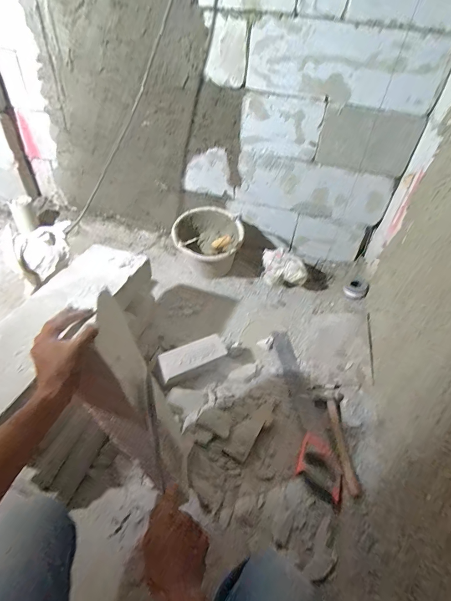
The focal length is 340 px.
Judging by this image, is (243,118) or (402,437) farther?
(243,118)

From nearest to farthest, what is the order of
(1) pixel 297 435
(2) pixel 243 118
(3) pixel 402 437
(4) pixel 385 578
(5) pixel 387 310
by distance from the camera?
(4) pixel 385 578 → (3) pixel 402 437 → (1) pixel 297 435 → (5) pixel 387 310 → (2) pixel 243 118

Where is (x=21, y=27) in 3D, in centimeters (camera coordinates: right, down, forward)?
(-71.0, -95.1, 117.9)

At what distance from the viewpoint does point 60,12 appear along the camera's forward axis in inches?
43.27

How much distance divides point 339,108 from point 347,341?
767mm

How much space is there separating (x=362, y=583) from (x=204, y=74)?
145.5 cm

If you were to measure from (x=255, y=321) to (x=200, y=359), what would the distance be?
35.7cm

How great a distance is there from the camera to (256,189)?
1354mm

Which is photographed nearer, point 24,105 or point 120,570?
point 120,570

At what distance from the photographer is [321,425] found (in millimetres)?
969

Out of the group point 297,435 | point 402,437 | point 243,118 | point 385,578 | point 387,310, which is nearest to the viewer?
point 385,578

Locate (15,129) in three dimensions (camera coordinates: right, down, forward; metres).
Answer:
(-0.865, -0.703, 1.396)

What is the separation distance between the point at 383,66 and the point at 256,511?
4.178 ft

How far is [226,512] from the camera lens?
32.23 inches

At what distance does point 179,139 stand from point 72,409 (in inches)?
40.64

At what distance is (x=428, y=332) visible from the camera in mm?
779

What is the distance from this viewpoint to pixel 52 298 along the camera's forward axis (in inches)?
33.29

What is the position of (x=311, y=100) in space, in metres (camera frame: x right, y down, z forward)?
(0.281, -0.652, 1.103)

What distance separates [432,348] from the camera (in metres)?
0.745

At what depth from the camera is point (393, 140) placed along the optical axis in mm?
1124

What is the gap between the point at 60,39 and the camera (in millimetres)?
1148

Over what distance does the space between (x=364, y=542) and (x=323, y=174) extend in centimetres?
113.2
